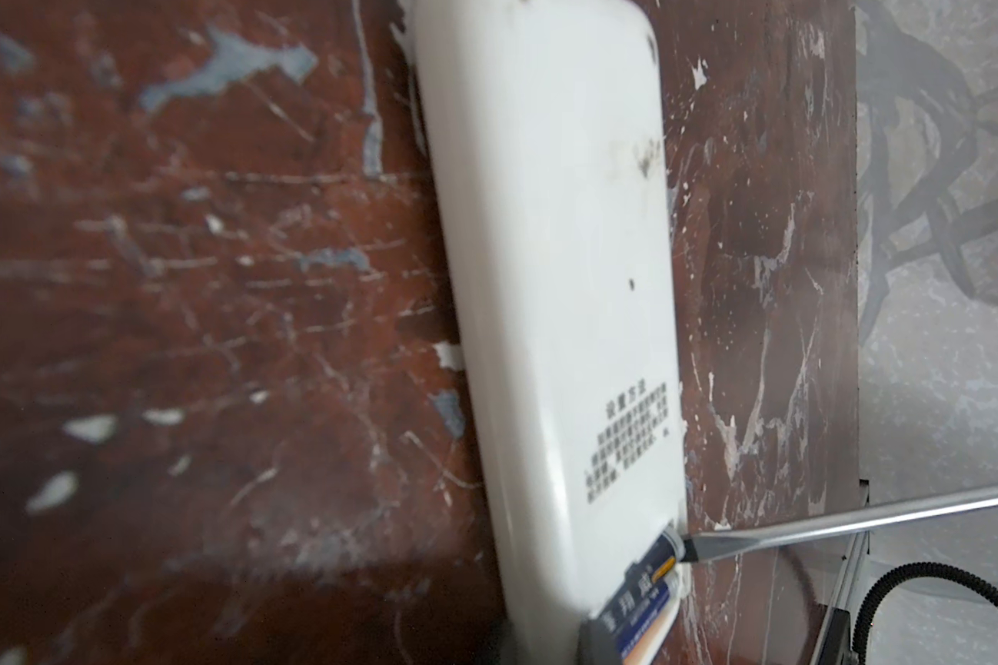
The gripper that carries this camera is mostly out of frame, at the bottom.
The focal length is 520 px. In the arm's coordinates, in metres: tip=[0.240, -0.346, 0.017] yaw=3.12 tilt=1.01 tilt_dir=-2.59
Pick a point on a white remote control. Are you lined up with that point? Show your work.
White remote control: pixel (554, 214)
Going straight down, the gripper lands at: (542, 654)
Error right in the picture: about -0.010 m, after correcting for the viewing angle (in raw pixels, the point is right of the landing spot)
Error up in the picture: about 0.071 m
Picture right, in the arm's axes = (cos(yaw), sin(yaw)) = (cos(3.12), sin(3.12)) = (-1.000, 0.022)
Picture up, in the arm's axes = (-sin(yaw), cos(yaw)) = (-0.022, -1.000)
Move = error right * picture right + error up * picture up = -0.010 * (-1.000, 0.022) + 0.071 * (-0.022, -1.000) = (0.008, -0.071) m
New position = tip + move = (0.240, -0.346) + (0.008, -0.071) = (0.248, -0.417) m
Distance to move = sqrt(0.008^2 + (-0.071)^2) = 0.071 m
Lined up (within 0.02 m)? 0.071 >= 0.02, so no
